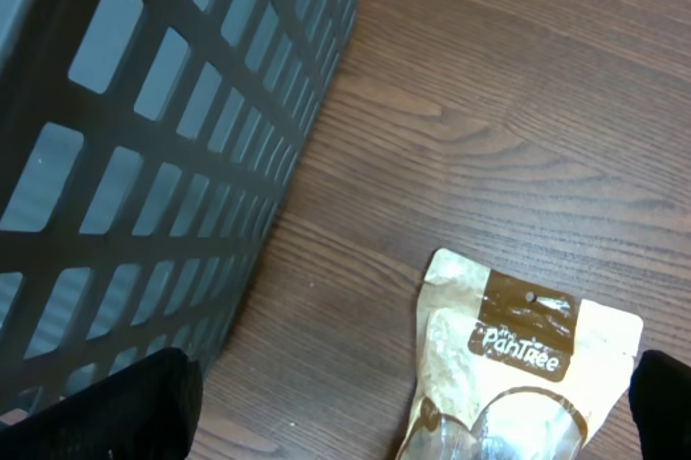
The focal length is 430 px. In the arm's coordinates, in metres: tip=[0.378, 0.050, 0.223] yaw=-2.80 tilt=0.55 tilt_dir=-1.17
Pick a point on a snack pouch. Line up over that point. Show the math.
Snack pouch: at (527, 349)
Spot straight below the gripper: (410, 297)
Error right in the image ≈ 0.083 m
Error up in the image ≈ -0.034 m
Image right, in the arm's axes = (cos(yaw), sin(yaw)) = (cos(-2.80), sin(-2.80)) = (-0.942, -0.335)
Image up, in the arm's axes = (-sin(yaw), cos(yaw)) = (0.335, -0.942)
Move = error right * image right + error up * image up = 0.083 * (-0.942, -0.335) + (-0.034) * (0.335, -0.942) = (-0.090, 0.004) m
New position = tip + move = (0.378, 0.050) + (-0.090, 0.004) = (0.288, 0.054) m
Distance to move = sqrt((-0.090)^2 + 0.004^2) = 0.090 m
Lined up before moving (within 0.02 m)? 0.090 >= 0.02, so no
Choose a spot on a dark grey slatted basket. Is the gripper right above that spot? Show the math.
Dark grey slatted basket: at (153, 81)
Spot straight below the gripper: (410, 297)
Error right in the image ≈ -0.073 m
Error up in the image ≈ 0.076 m
Image right, in the arm's axes = (cos(yaw), sin(yaw)) = (cos(-2.80), sin(-2.80)) = (-0.942, -0.335)
Image up, in the arm's axes = (-sin(yaw), cos(yaw)) = (0.335, -0.942)
Move = error right * image right + error up * image up = -0.073 * (-0.942, -0.335) + 0.076 * (0.335, -0.942) = (0.094, -0.047) m
New position = tip + move = (0.378, 0.050) + (0.094, -0.047) = (0.472, 0.003) m
Distance to move = sqrt(0.094^2 + (-0.047)^2) = 0.105 m
Lined up (within 0.02 m)? 0.105 >= 0.02, so no
